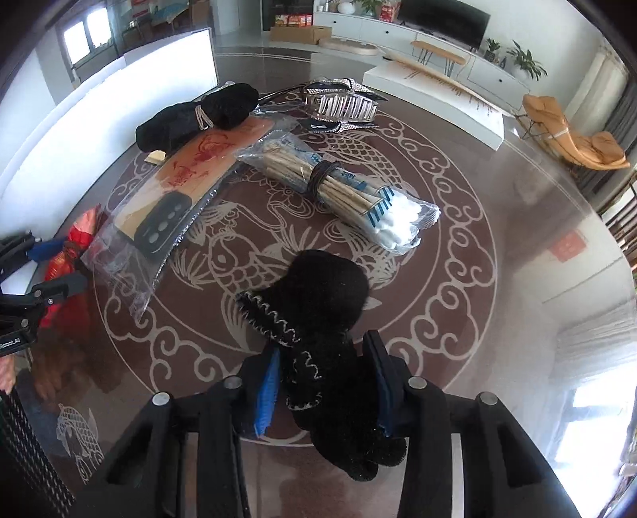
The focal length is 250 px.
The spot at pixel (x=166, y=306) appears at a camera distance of 0.14 m.
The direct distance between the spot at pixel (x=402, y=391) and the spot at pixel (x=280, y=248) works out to 0.11 m.
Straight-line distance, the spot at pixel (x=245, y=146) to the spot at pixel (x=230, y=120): 0.03 m.
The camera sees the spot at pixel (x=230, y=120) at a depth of 0.18 m.
